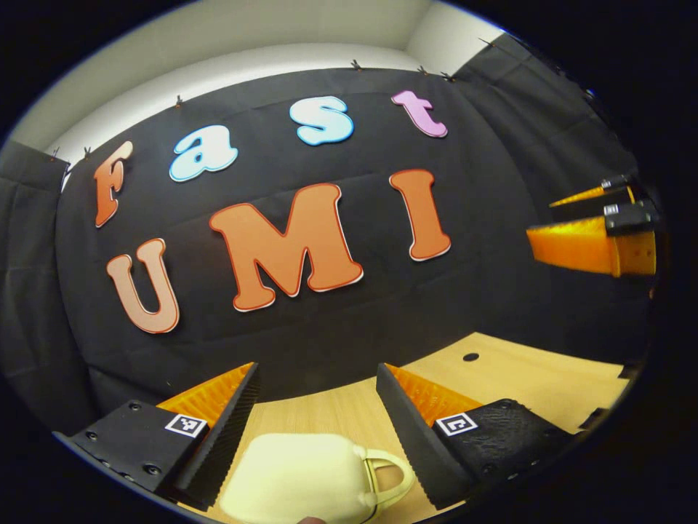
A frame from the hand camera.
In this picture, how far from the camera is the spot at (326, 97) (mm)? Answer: Its depth is about 655 mm.
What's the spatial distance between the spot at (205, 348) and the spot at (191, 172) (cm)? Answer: Best guess: 64.9 cm.
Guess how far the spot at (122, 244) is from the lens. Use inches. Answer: About 19.8 in from the camera.
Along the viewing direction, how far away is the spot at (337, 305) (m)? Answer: Maybe 0.657 m.
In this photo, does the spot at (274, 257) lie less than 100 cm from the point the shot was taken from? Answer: yes
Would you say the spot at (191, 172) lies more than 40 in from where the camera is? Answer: no
